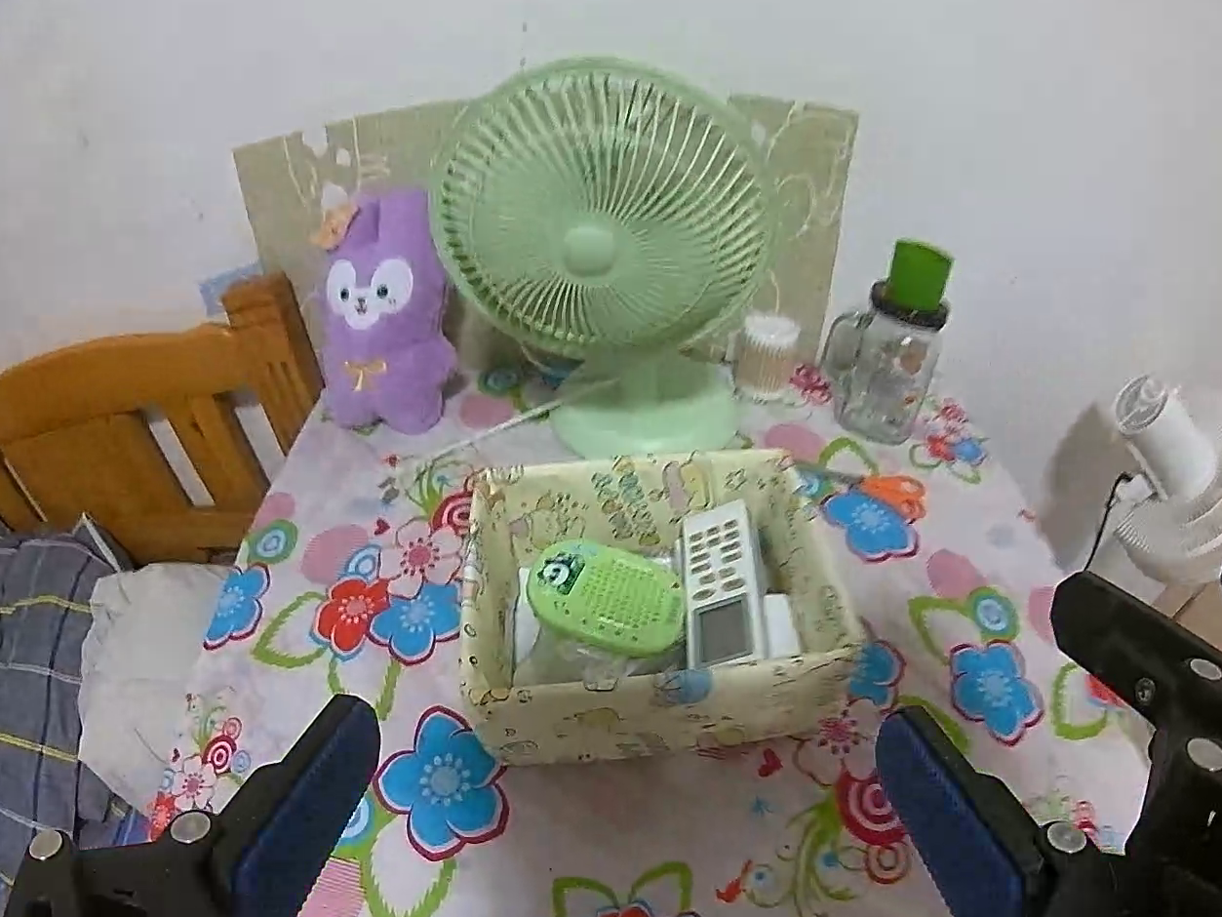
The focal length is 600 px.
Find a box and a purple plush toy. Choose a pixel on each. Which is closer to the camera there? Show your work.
Box: pixel (635, 500), depth ≈ 38.8 cm
Purple plush toy: pixel (385, 289), depth ≈ 47.5 cm
Comparison: 38.8 < 47.5
Closer to the camera: box
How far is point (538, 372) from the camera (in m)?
0.62
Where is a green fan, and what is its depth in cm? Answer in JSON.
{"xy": [603, 201], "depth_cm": 30.3}
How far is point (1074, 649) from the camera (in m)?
0.10
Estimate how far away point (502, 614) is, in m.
0.35
